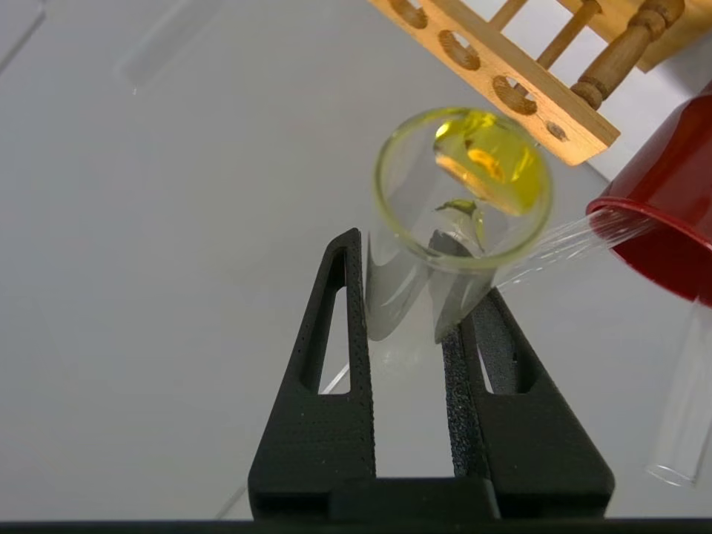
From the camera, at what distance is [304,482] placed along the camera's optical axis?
0.069 meters

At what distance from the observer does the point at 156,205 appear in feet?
1.366

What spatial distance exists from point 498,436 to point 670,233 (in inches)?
9.30

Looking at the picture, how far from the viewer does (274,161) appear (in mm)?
411

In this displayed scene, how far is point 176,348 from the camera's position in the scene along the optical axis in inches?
16.58

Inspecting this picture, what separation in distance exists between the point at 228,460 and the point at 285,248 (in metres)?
0.194

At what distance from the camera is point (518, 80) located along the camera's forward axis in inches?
7.40

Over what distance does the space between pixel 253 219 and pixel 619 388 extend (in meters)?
0.348

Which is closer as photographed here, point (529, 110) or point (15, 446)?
point (529, 110)

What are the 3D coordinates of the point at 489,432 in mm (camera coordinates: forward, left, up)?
(75, -21, -26)

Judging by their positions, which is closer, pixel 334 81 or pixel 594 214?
pixel 594 214

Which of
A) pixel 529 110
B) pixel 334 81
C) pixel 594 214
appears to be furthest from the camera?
pixel 334 81

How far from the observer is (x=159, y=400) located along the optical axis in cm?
42.4

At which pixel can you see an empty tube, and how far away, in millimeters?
(694, 386), 205 millimeters

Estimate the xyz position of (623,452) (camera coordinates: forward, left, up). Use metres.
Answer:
(0.412, -0.232, -0.160)

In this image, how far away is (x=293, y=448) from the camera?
74 mm

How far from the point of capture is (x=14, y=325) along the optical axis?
1.399 ft

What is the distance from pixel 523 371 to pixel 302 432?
0.041 meters
